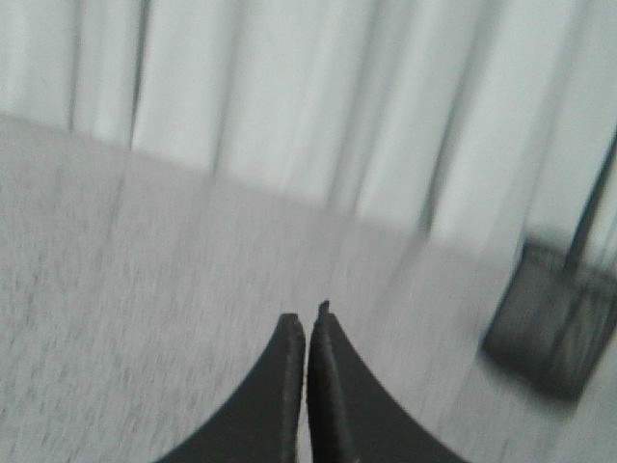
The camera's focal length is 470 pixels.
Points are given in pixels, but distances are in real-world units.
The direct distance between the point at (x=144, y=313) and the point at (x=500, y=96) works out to 20.5 in.
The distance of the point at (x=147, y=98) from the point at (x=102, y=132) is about 3.0 in.
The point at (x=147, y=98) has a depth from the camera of 23.5 in.
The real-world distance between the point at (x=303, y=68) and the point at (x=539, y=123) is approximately 12.3 in.
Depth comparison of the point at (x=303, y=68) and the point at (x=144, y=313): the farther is the point at (x=303, y=68).
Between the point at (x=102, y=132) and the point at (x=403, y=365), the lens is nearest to the point at (x=403, y=365).
